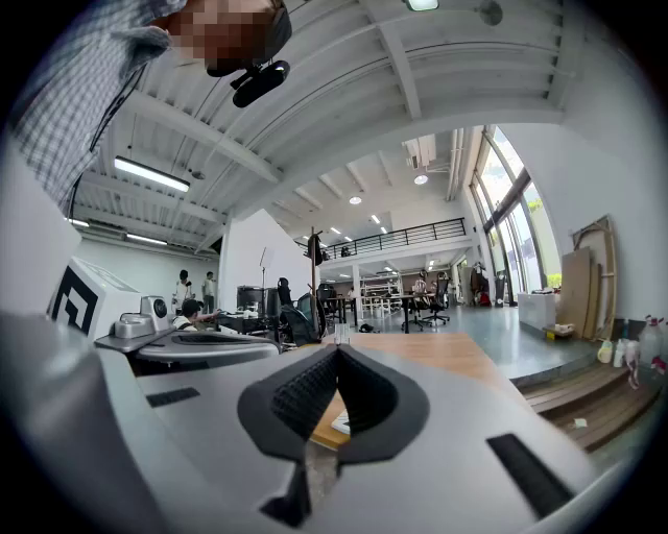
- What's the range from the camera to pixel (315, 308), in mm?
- Around 1192 mm.
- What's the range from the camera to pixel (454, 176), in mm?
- Around 3949 mm.
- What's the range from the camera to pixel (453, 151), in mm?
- Around 3154 mm.
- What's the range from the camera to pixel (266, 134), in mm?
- Around 1443 mm.
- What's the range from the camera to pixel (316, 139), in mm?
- Around 1618 mm.
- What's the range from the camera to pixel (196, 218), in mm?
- Around 2883 mm.
